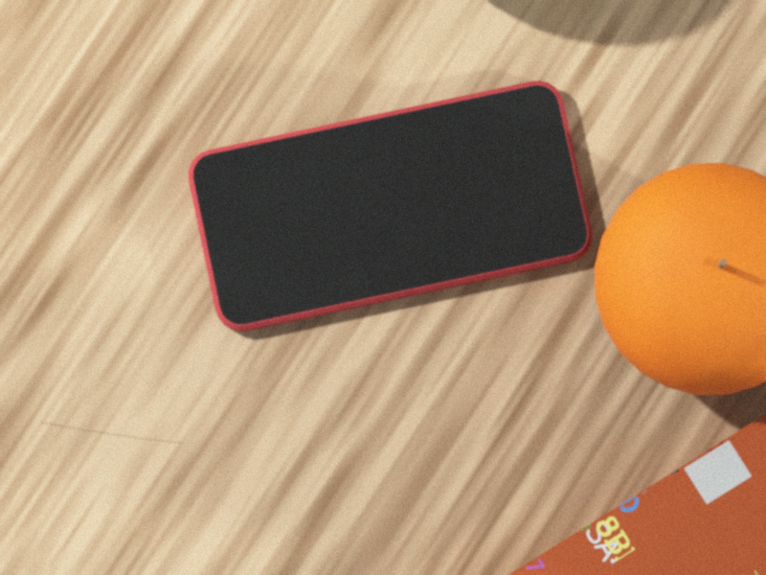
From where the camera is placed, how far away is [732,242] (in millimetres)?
1024

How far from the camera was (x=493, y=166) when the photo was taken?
109.7cm

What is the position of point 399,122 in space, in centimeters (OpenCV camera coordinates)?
(0.6, -6.1, 110.0)

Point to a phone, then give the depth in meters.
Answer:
(390, 206), 1.096 meters

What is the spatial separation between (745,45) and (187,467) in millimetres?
261

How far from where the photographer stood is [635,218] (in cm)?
104.0

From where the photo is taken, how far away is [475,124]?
109.9 cm

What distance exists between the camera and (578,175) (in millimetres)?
1098

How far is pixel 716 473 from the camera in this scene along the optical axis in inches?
41.91

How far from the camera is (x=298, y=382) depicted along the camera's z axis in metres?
1.097

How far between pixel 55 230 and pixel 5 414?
71 mm

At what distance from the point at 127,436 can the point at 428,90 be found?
0.171 metres

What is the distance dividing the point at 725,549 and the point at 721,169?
0.137 m

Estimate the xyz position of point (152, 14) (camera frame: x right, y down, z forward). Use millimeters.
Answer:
(-87, -103, 1115)

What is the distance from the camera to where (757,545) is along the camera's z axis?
1.061 m
